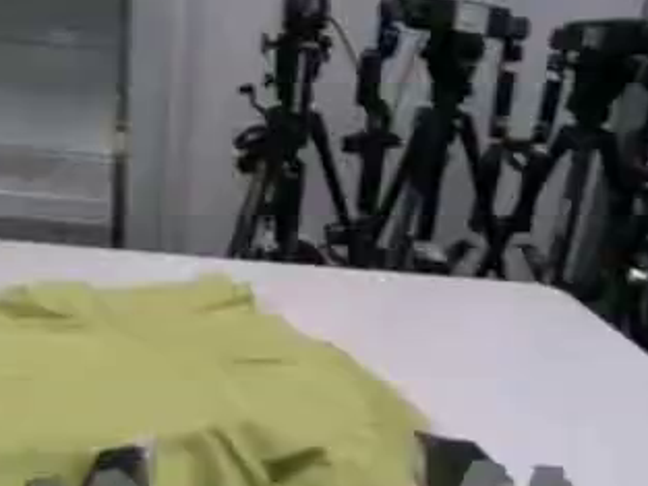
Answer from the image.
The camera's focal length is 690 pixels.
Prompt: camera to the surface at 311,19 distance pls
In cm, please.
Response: around 103.9 cm

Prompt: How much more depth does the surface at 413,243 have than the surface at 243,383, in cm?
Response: around 89.3 cm

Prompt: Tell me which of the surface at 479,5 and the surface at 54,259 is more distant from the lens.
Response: the surface at 479,5

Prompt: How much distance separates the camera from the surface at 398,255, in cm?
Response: around 123.9 cm

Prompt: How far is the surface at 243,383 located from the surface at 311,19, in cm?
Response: around 77.2 cm

